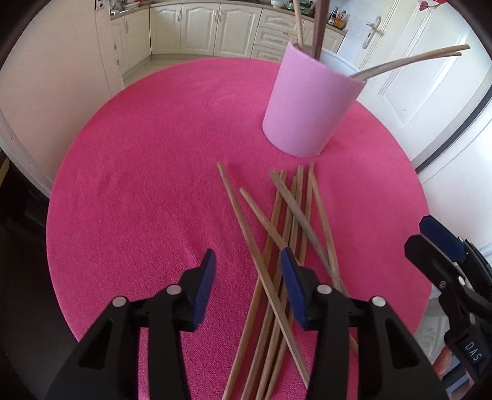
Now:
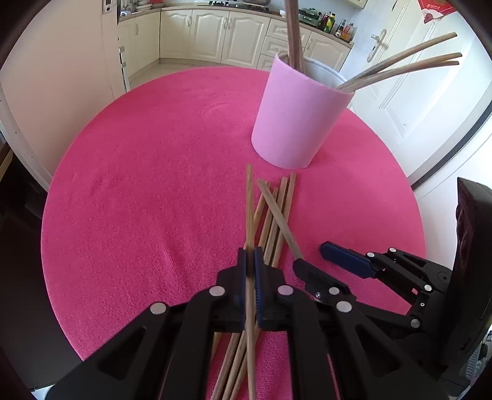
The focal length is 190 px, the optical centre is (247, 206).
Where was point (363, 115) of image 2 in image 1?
[361, 102]
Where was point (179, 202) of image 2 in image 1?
[197, 195]
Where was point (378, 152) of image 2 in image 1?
[383, 138]
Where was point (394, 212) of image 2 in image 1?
[402, 197]
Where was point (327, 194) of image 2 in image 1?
[341, 181]
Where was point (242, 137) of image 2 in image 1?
[254, 126]
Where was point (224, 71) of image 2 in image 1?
[225, 62]
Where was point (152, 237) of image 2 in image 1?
[171, 235]
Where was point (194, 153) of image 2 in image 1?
[207, 144]
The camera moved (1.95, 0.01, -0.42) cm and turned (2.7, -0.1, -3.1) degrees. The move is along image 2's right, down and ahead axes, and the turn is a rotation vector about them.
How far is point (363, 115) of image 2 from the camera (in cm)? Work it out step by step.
Same point in image 1: (361, 102)
Lens distortion: too large to triangulate
Estimated depth ≈ 68.6 cm
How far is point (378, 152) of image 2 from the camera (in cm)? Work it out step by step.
Same point in image 1: (383, 138)
Lens distortion: too large to triangulate
Estimated depth ≈ 28.6 cm
